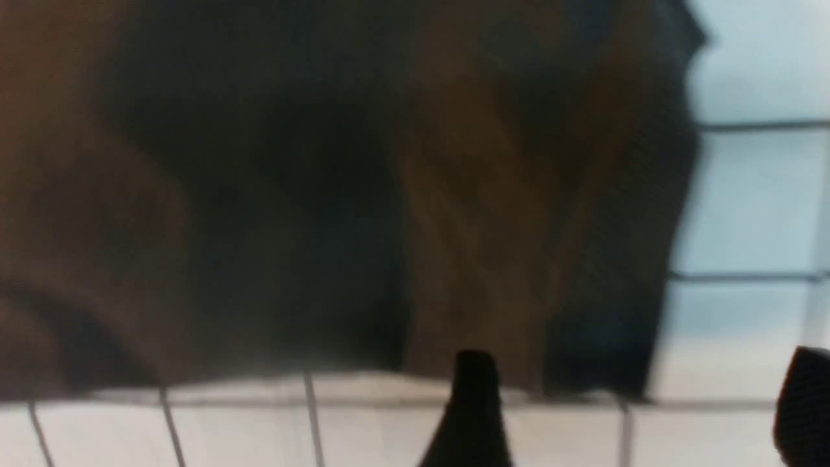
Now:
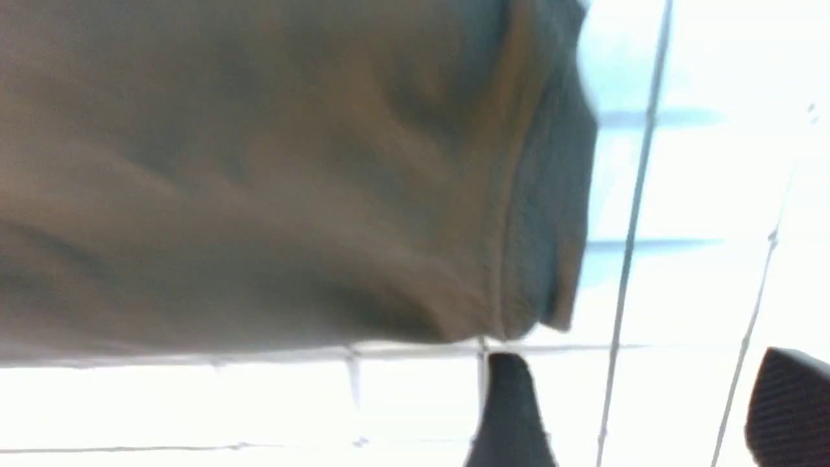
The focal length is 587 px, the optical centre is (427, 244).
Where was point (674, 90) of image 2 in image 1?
out of view
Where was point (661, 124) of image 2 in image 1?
out of view
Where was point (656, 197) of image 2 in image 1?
out of view
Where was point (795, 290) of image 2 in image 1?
out of view
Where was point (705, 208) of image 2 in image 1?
out of view
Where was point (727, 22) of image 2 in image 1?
out of view
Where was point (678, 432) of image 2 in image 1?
out of view
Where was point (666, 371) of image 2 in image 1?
out of view
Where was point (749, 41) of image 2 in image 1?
out of view
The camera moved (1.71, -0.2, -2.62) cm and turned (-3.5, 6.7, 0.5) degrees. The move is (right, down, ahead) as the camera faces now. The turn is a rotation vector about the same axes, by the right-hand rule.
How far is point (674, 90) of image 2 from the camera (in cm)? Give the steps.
In image 1: out of view, so can't triangulate
Depth by eye ~ 16.4 cm
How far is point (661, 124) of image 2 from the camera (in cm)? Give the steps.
In image 1: out of view, so can't triangulate
Depth by eye ~ 16.9 cm
